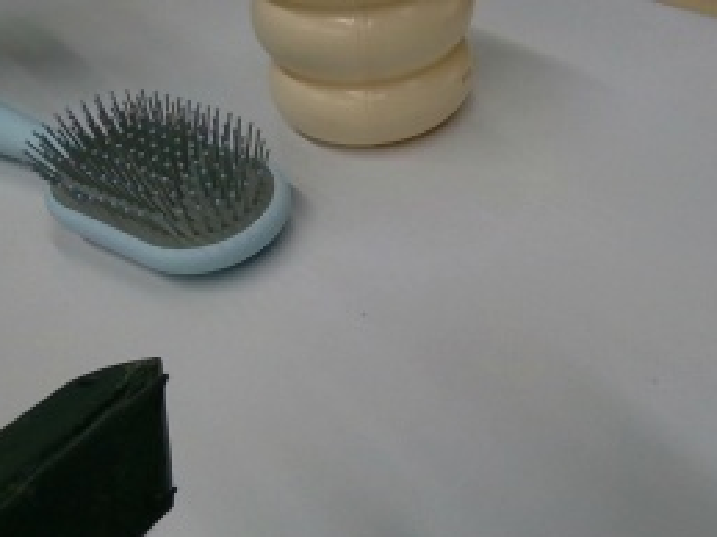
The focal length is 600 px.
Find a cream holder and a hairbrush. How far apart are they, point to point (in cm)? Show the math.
Cream holder: at (369, 70), depth ~ 25.7 cm
Hairbrush: at (170, 192), depth ~ 23.5 cm
Offset across the image ~ 9.6 cm
Depth offset = 25.7 - 23.5 = 2.2 cm
Total distance = sqrt(offset across the image**2 + depth offset**2) = sqrt(9.6**2 + 2.2**2) = 9.8 cm
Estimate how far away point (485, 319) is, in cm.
21.8
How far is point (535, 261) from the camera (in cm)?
23.5
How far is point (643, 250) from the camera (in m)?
0.233
